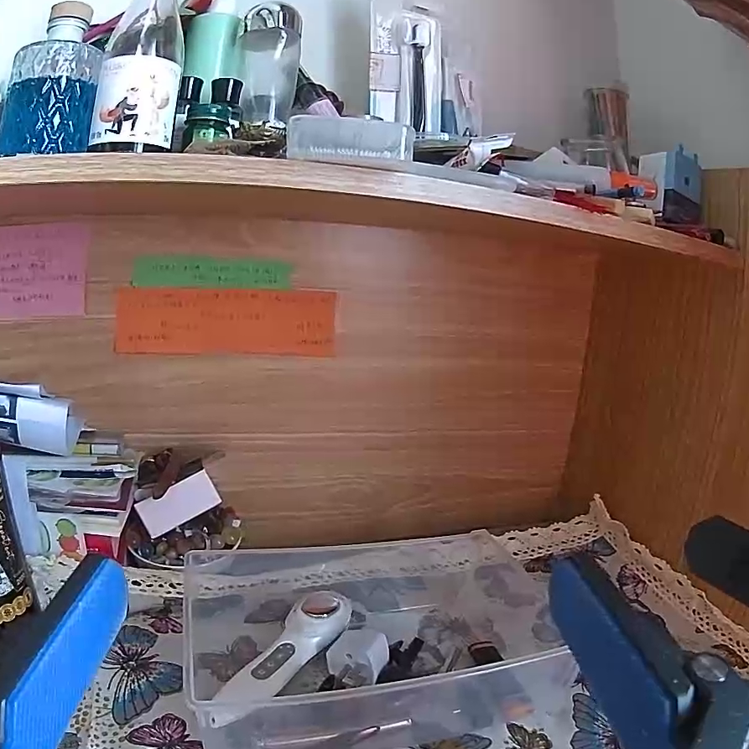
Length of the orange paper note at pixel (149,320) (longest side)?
roughly 20.7 cm
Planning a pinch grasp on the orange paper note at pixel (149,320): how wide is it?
roughly 5.9 cm
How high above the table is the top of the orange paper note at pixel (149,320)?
roughly 23.5 cm
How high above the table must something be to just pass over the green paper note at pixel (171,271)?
roughly 27.1 cm
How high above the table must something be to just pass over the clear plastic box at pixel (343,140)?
roughly 35.5 cm
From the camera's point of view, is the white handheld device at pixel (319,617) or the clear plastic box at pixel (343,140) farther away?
the white handheld device
